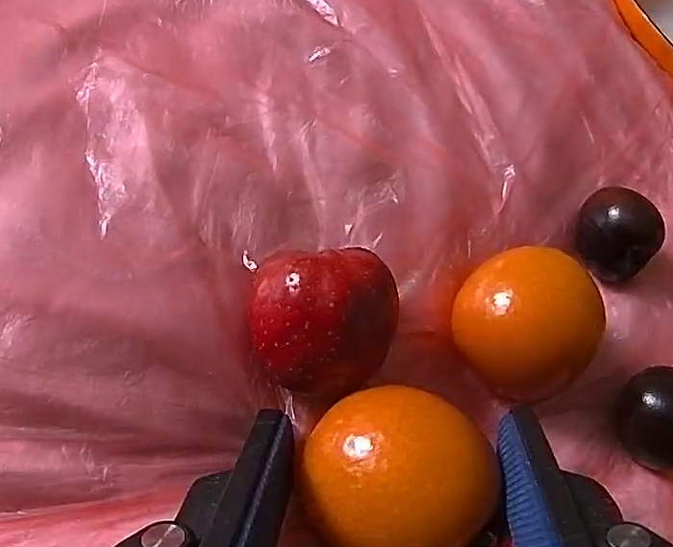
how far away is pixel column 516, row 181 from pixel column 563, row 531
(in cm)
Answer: 11.2 cm.
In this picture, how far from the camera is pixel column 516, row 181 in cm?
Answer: 16.4 cm.
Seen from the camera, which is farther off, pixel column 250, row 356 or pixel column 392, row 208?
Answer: Pixel column 392, row 208.
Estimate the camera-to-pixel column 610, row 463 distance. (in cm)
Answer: 13.4 cm.
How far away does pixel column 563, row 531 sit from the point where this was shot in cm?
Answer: 7.5 cm.
